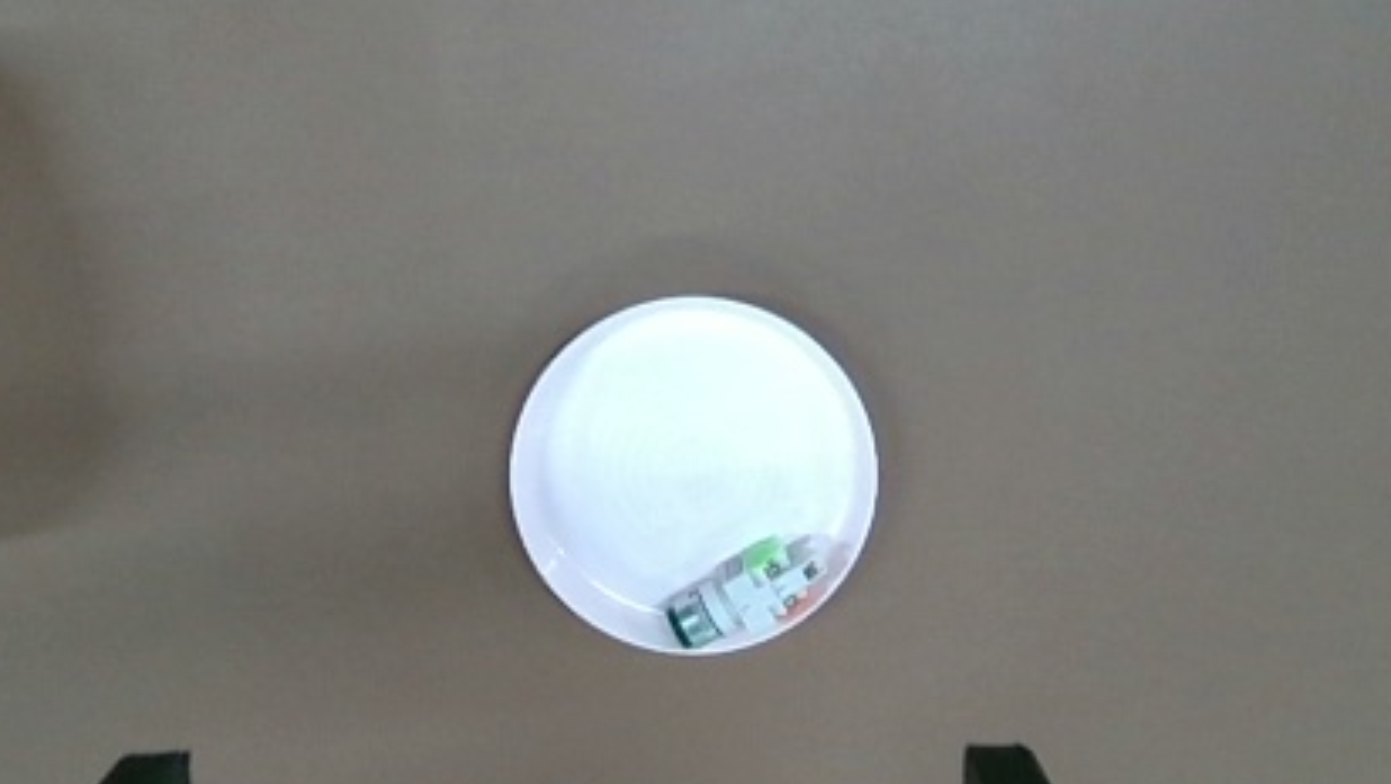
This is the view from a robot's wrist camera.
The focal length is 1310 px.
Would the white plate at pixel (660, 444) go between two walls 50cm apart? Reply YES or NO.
YES.
